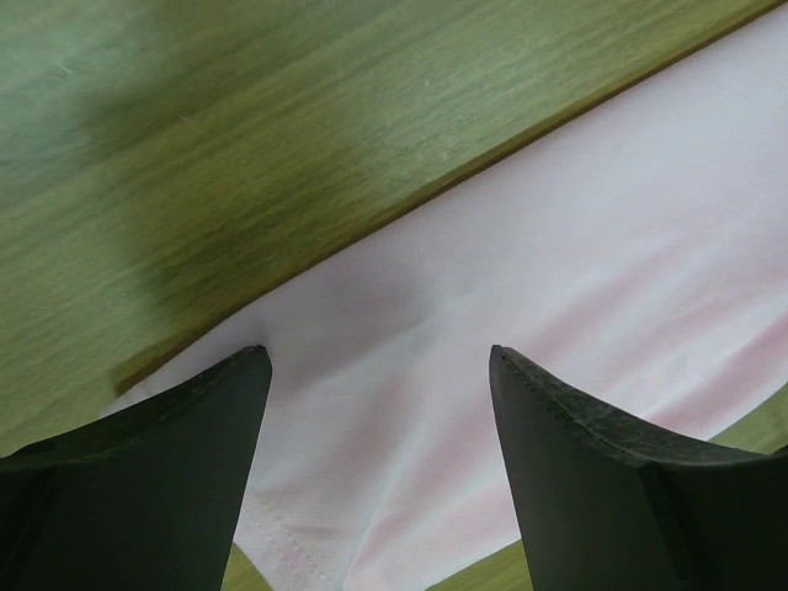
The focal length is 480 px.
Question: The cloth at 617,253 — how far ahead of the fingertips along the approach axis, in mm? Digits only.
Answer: 48

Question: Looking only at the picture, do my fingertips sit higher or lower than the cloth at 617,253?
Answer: lower

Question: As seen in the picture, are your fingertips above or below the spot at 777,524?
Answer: above

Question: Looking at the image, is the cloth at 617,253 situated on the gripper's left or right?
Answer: right

